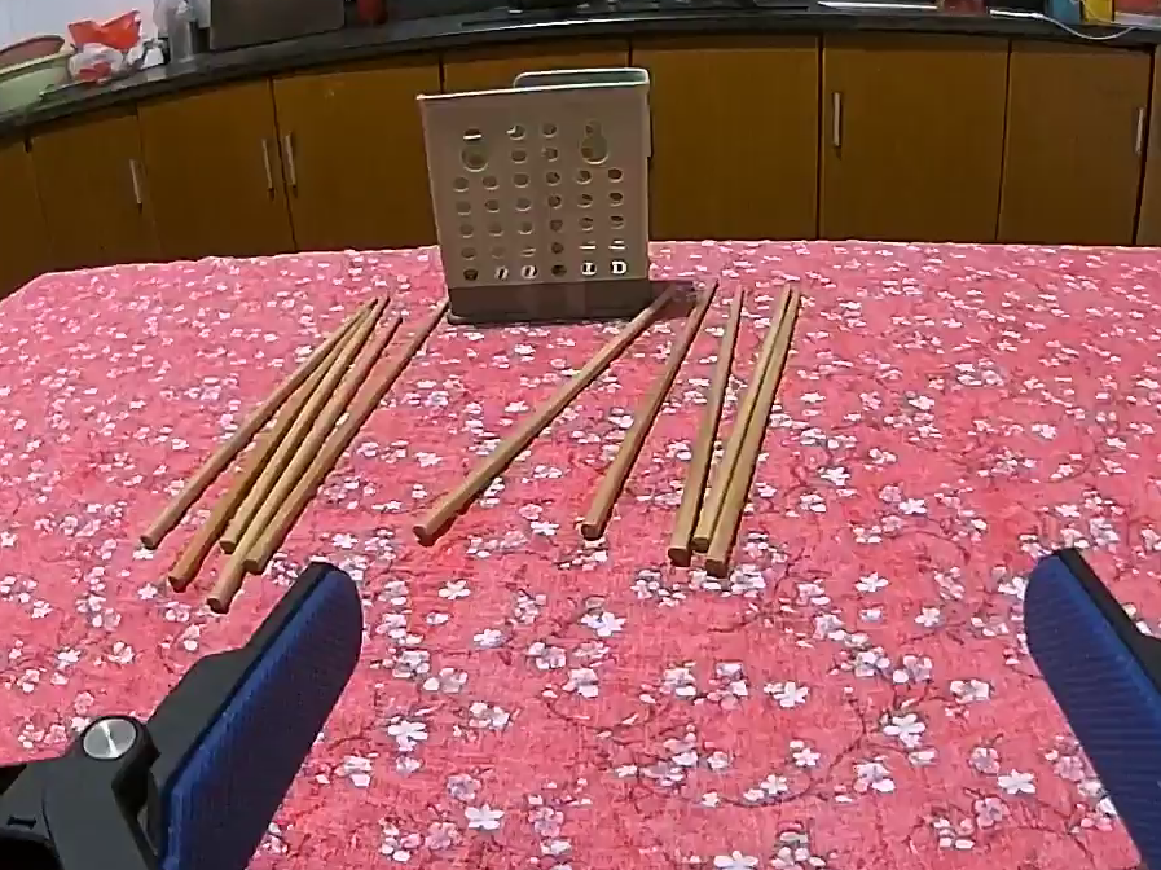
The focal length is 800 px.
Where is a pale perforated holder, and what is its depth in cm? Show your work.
Position in the image: (541, 162)
Edge pixels: (432, 200), (648, 192)
Size in pixels = √((648 - 432)² + (200 - 192)²) = 216 px
True size ≈ 12.7 cm
Depth = focal length · true size / size in pixels = 800 · 12.7 / 216 = 47.0 cm
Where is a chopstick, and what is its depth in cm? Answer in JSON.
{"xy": [642, 425], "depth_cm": 36.2}
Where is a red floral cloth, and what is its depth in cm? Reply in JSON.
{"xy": [606, 782], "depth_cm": 19.6}
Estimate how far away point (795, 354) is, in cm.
43.6
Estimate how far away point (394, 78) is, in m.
1.453
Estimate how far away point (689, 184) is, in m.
1.596
